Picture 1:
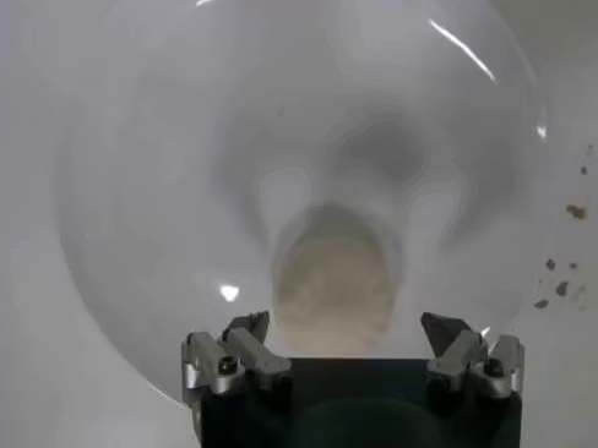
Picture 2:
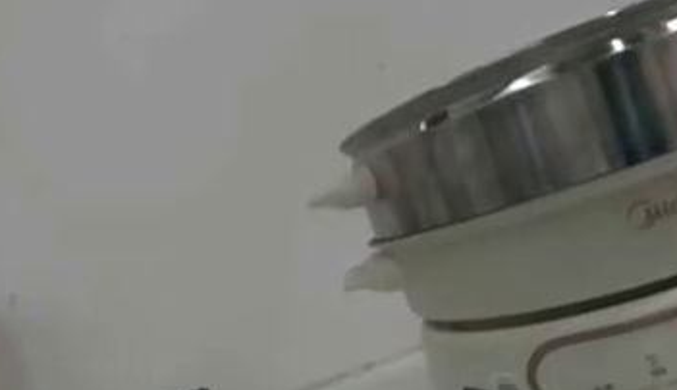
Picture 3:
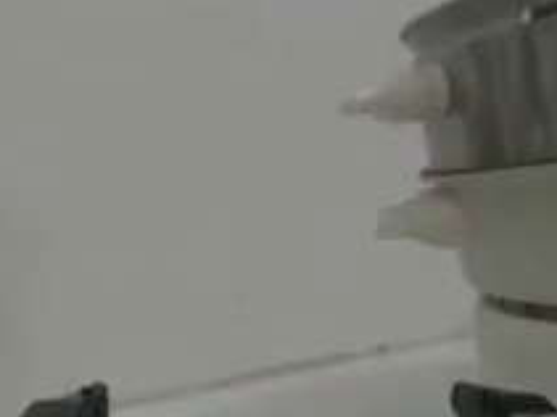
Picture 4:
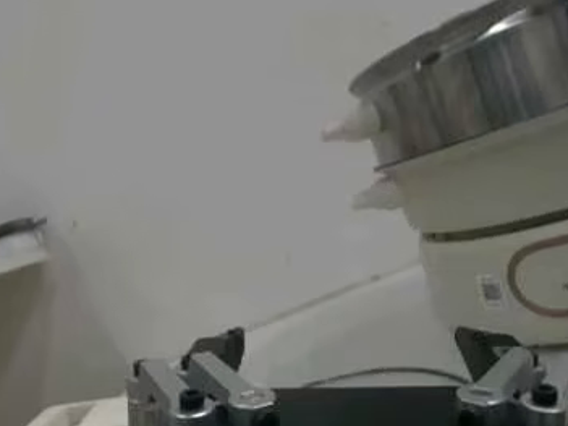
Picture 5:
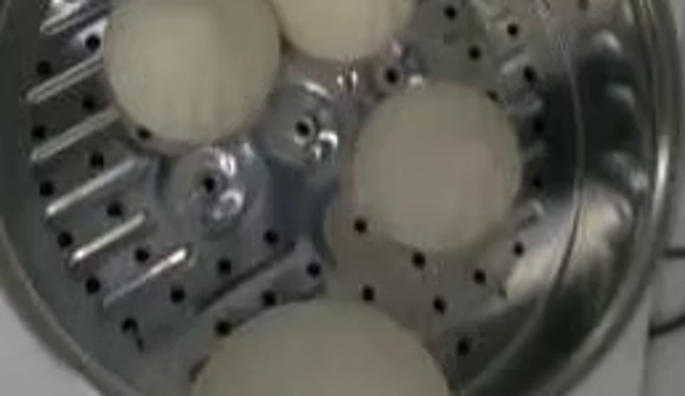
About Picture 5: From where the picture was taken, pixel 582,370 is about thirty-five centimetres away.
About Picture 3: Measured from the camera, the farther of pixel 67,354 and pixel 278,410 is pixel 67,354.
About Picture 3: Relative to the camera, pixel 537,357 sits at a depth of thirty-six centimetres.
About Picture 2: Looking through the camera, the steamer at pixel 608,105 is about thirty-one centimetres away.
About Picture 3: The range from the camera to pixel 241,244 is seventy-three centimetres.
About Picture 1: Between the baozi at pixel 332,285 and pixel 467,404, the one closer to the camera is pixel 467,404.
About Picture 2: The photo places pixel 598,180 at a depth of thirty-one centimetres.
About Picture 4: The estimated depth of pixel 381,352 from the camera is forty-eight centimetres.
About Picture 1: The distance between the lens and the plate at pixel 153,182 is twenty-six centimetres.
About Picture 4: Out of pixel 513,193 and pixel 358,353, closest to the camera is pixel 513,193.
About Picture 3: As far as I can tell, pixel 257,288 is seventy-three centimetres from the camera.
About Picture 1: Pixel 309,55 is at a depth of twenty-six centimetres.
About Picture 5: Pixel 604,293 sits thirty-seven centimetres from the camera.
